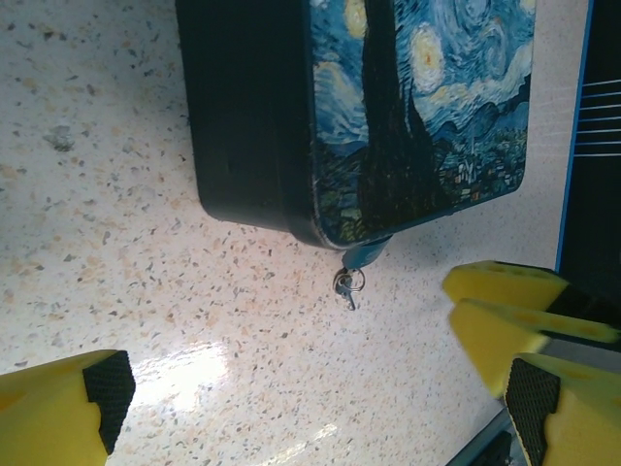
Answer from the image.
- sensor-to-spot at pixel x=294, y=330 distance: 210 mm
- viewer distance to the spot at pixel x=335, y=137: 109 mm
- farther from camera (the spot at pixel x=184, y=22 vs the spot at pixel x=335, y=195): The spot at pixel x=184, y=22
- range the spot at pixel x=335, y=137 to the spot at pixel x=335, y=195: 17 mm
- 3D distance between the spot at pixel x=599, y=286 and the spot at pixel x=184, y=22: 703 mm
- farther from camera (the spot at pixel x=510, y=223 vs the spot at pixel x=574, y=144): The spot at pixel x=574, y=144
